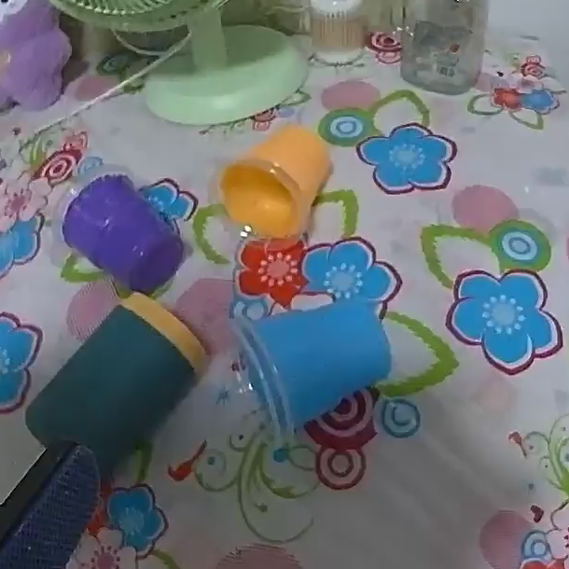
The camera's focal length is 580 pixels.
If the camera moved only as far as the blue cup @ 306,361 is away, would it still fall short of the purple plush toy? Yes.
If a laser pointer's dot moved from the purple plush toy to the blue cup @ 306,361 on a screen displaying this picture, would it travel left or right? Right.
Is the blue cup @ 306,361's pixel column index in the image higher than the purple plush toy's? Yes.
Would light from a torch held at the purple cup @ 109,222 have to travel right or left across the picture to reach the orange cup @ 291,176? Right.
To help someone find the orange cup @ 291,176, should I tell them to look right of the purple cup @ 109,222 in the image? Yes.
